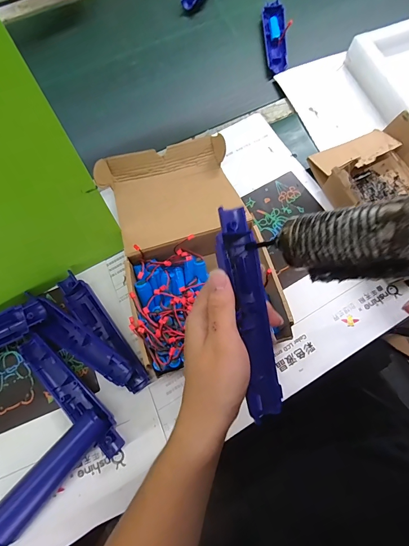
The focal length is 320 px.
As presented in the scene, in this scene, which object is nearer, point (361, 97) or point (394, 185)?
point (394, 185)

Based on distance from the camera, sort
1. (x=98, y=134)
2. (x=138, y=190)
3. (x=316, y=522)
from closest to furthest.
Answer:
1. (x=316, y=522)
2. (x=138, y=190)
3. (x=98, y=134)

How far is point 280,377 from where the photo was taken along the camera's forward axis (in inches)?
15.00

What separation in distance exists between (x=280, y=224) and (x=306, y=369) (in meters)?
0.20

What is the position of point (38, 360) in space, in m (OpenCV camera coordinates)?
(-0.198, 0.104, 0.380)

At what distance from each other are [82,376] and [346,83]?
1.943 feet

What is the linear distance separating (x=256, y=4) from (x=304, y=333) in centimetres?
60.5

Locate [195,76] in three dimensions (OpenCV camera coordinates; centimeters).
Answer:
(-1.6, -33.2, 54.7)

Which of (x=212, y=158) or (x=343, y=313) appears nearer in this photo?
(x=343, y=313)

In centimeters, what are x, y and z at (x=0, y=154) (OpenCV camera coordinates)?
(-38.3, -22.3, 60.2)

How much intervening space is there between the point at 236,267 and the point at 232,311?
50 millimetres

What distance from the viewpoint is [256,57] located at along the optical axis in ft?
1.83

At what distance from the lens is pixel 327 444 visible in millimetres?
406

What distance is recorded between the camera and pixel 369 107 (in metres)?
0.51

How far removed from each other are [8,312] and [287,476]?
39.0 centimetres

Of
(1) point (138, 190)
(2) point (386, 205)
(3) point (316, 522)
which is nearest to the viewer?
(2) point (386, 205)

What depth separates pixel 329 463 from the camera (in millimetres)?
396

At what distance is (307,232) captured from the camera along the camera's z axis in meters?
0.22

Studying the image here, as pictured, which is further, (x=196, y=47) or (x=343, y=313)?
(x=196, y=47)

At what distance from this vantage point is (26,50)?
57.9 centimetres

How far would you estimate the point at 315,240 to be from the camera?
0.694 ft

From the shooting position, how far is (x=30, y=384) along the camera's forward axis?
1.255 feet

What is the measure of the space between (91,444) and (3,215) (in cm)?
45.2
